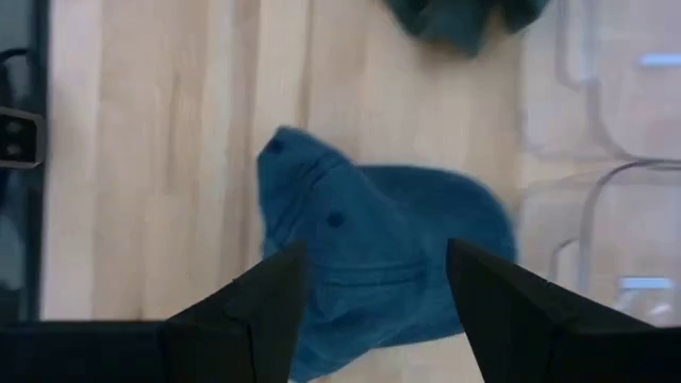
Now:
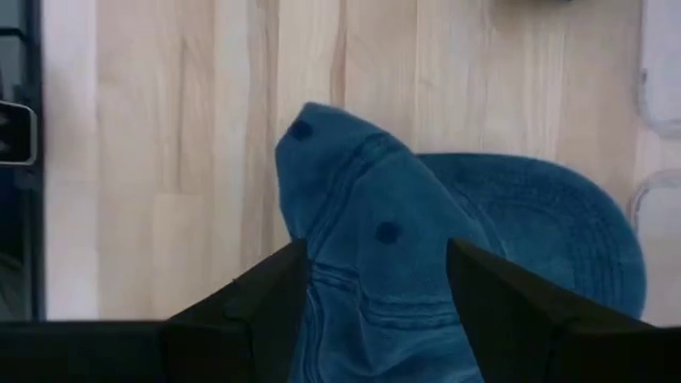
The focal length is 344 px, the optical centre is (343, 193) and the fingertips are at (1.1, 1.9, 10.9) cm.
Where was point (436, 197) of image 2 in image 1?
[371, 195]
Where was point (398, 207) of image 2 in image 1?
[344, 203]
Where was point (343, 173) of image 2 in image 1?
[305, 179]
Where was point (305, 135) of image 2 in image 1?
[279, 150]
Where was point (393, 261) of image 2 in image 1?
[339, 239]
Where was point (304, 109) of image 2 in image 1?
[278, 130]
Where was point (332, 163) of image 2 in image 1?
[298, 171]
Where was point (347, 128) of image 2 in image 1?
[309, 145]
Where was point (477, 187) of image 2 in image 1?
[404, 191]
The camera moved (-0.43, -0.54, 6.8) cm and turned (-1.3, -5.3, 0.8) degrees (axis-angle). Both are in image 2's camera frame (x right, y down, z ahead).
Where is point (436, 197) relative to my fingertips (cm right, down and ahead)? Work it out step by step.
Same point in image 1: (371, 195)
Lens distortion: small
Corrected for the turn = (371, 195) rotated by (1.3, 5.3, -0.8) degrees = (403, 187)
Parallax in x = 403 − 436 = -33 px
Pixels from centre = 403 − 343 = 60 px
Depth = (focal length × move right − pixels from centre × move ahead) ÷ parallax = (344 × (-0.43) − 60 × 6.8) ÷ (-33) = (-147.92 − 408) ÷ (-33) = -555.92 ÷ (-33) = 16.8 cm
Right of the camera = (x − centre x) × depth ÷ focal length = (436 − 343) × 16.8 ÷ 344 = 4.5 cm
Down from the camera = (y − centre y) × depth ÷ focal length = (197 − 193) × 16.8 ÷ 344 = 0.2 cm
From the fingertips = (right, down, depth) − fingertips = (4.5, 0.2, 16.8) − (1.1, 1.9, 10.9) = (3.4, -1.7, 5.9) cm
Between the fingers? no
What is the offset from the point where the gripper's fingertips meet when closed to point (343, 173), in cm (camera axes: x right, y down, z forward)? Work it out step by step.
Same point in image 1: (305, 179)
Lens distortion: small
Corrected for the turn = (305, 179) rotated by (1.3, 5.3, -0.8) degrees = (337, 172)
Parallax in x = 337 − 343 = -6 px, too small to triangulate
Estimated depth ≈ 16.5 cm
Right of the camera = (x − centre x) × depth ÷ focal length = (343 − 343) × 16.5 ÷ 344 = 0.0 cm
Down from the camera = (y − centre y) × depth ÷ focal length = (173 − 193) × 16.5 ÷ 344 = -1.0 cm
From the fingertips = (right, down, depth) − fingertips = (0.0, -1.0, 16.5) − (1.1, 1.9, 10.9) = (-1.1, -2.9, 5.6) cm
Between the fingers? no
